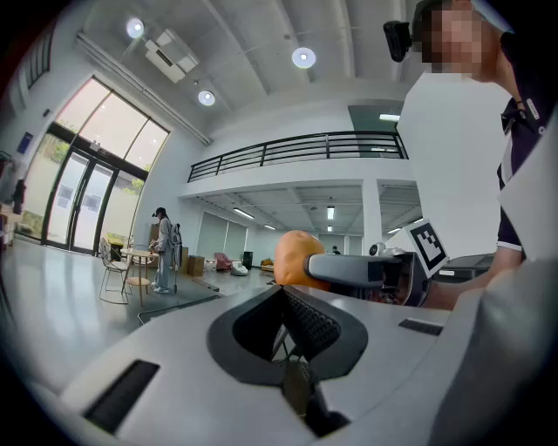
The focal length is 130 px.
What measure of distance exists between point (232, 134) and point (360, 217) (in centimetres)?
533.8

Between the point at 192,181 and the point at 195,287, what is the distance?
343.2cm

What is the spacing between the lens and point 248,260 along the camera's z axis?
685.7 centimetres

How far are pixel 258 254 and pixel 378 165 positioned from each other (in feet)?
21.108

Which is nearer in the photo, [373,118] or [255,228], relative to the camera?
[373,118]

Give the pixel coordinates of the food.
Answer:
(294, 257)

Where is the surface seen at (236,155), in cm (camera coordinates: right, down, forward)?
(-126.8, -192.0, 343.8)

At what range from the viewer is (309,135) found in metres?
2.715

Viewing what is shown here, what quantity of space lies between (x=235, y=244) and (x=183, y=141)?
5.253 metres

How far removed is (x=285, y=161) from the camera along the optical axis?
9.377 feet

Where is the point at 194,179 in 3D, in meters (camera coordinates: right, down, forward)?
(-3.005, -1.515, 4.007)

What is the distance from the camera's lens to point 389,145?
6.836 ft

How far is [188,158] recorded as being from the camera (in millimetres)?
3954

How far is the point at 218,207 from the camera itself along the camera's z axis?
561.1 centimetres

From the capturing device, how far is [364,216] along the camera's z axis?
1.962 meters

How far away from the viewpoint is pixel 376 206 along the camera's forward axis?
1817 millimetres

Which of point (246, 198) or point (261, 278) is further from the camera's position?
point (261, 278)
